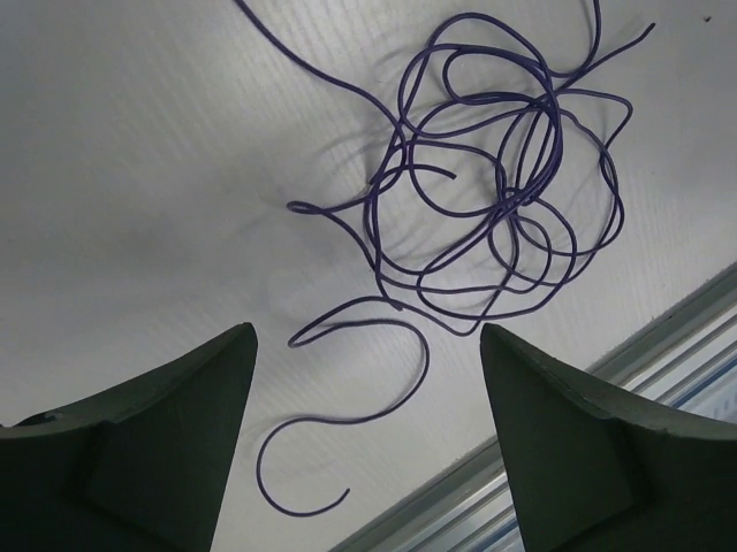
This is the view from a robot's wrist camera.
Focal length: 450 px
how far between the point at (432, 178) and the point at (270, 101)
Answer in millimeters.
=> about 70 mm
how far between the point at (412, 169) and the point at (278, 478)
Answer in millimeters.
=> about 165 mm
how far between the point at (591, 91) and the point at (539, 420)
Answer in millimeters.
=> about 155 mm
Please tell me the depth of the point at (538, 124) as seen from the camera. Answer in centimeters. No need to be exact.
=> about 19 cm
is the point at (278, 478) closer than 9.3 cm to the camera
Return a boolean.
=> false
